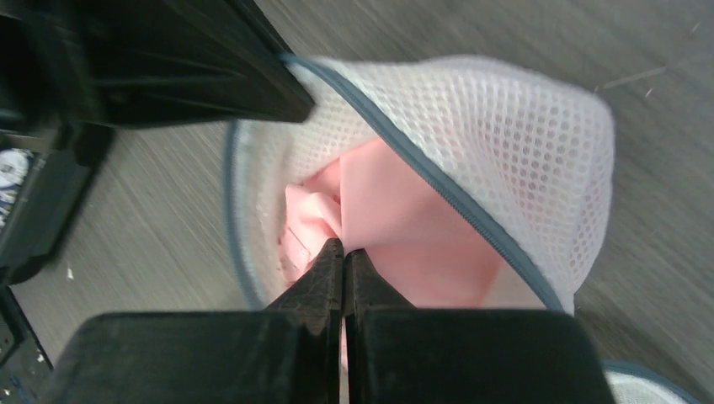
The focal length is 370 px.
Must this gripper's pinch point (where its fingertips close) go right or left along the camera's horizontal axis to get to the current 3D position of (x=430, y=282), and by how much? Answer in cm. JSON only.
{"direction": "right", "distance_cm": 3.3}

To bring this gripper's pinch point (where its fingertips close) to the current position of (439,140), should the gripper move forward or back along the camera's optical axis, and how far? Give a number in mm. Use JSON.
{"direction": "back", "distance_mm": 37}

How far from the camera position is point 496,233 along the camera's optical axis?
11.2cm

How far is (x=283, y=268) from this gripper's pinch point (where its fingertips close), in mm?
41

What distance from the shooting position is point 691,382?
0.626 ft

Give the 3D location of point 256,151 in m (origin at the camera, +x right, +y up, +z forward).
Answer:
(-0.044, 0.025, 0.165)

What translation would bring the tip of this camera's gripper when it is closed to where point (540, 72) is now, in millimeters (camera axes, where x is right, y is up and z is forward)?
(112, 96, 60)

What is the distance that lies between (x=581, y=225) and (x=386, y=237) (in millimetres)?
75

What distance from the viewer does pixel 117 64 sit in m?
0.114

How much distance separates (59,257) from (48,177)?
0.116 meters

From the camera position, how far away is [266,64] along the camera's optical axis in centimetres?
12.6

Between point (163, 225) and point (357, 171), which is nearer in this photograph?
point (357, 171)

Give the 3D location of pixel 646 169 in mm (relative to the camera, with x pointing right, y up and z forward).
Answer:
(158, 20, 193)

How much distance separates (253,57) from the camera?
0.122 metres

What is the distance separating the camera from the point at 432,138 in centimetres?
11.3

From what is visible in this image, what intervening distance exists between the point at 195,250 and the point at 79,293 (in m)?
0.173

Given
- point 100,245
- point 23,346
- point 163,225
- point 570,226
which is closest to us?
point 570,226

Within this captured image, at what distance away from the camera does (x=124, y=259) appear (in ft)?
1.148

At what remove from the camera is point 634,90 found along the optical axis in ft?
0.635

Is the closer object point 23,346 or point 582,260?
point 582,260

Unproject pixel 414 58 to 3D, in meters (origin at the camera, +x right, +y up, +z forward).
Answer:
(0.040, 0.097, 0.237)

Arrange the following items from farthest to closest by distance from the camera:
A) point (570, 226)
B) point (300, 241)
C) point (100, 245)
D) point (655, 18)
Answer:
point (100, 245), point (655, 18), point (300, 241), point (570, 226)

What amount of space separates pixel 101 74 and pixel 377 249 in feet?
0.345

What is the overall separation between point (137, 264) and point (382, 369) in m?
0.377

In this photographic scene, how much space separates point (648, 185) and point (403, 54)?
16.0 cm

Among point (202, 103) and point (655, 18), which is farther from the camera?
point (655, 18)

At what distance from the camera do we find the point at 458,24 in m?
0.225
